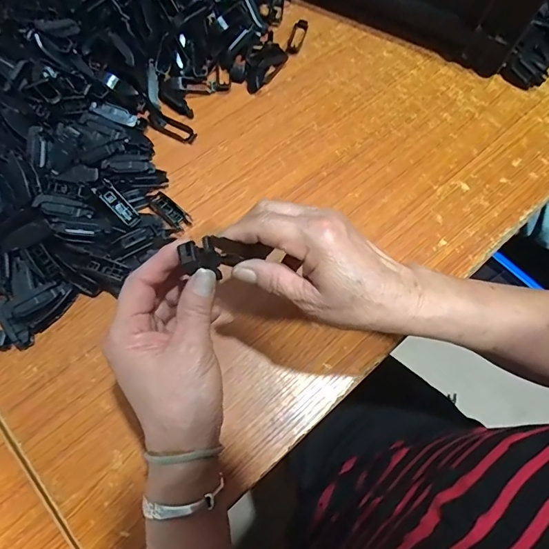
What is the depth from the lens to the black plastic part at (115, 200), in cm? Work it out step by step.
Opposite edges: (99, 184), (135, 224)
Physical span across the view: about 5.2 cm
Span in pixels = sqrt((135 - 99)^2 + (224 - 184)^2) = 54 px
Focal length: about 420 px
Distance = focal length * physical span / span in pixels = 420 * 5.2 / 54 = 40.4 cm
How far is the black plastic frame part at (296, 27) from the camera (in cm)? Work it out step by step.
Opposite edges: (304, 19), (290, 54)
Physical span across the view: about 4.8 cm
Span in pixels = sqrt((304 - 290)^2 + (54 - 19)^2) = 38 px
Distance = focal length * physical span / span in pixels = 420 * 4.8 / 38 = 53.1 cm
